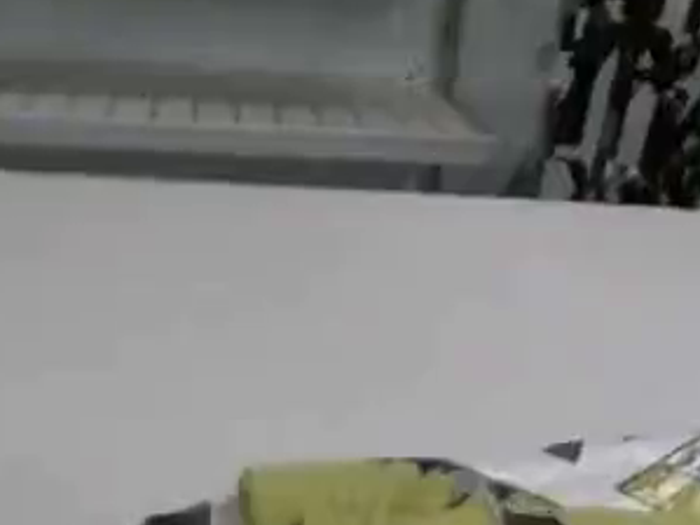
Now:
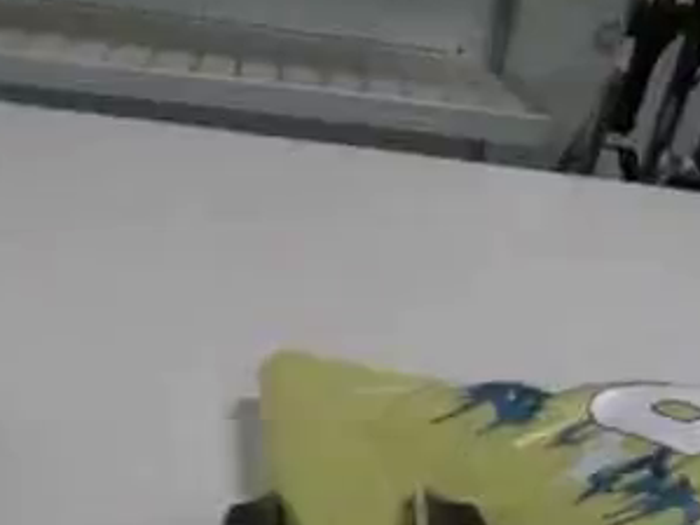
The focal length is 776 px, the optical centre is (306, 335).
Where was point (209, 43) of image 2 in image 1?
[165, 89]
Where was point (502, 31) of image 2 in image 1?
[448, 57]
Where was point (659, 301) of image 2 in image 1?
[586, 313]
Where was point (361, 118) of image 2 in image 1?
[317, 152]
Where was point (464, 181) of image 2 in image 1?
[407, 212]
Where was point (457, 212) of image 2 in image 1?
[400, 243]
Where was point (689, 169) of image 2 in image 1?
[634, 177]
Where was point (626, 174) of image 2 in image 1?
[578, 186]
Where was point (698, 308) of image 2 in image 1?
[623, 317]
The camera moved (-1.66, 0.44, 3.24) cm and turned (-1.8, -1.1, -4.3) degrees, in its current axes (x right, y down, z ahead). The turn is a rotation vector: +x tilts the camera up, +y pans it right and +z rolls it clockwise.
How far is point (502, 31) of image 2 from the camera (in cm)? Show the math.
Match in image 1: (448, 57)
Lens distortion: small
Corrected for the turn = (448, 57) rotated by (1.8, 1.1, 4.3) degrees = (487, 40)
Shift in x = 487 - 502 = -15 px
Pixels from centre = 487 - 306 = 181 px
Depth = (focal length × move right - pixels from centre × move ahead) / shift = (776 × (-1.66) - 181 × 3.24) / (-15) = (-1288.16 - 586.44) / (-15) = -1874.6 / (-15) = 125.0 cm
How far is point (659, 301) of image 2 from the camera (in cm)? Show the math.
Match in image 1: (586, 313)
Lens distortion: small
Corrected for the turn = (586, 313) rotated by (1.8, 1.1, 4.3) degrees = (605, 310)
Shift in x = 605 - 659 = -54 px
Pixels from centre = 605 - 306 = 299 px
Depth = (focal length × move right - pixels from centre × move ahead) / shift = (776 × (-1.66) - 299 × 3.24) / (-54) = (-1288.16 - 968.76) / (-54) = -2256.92 / (-54) = 41.8 cm
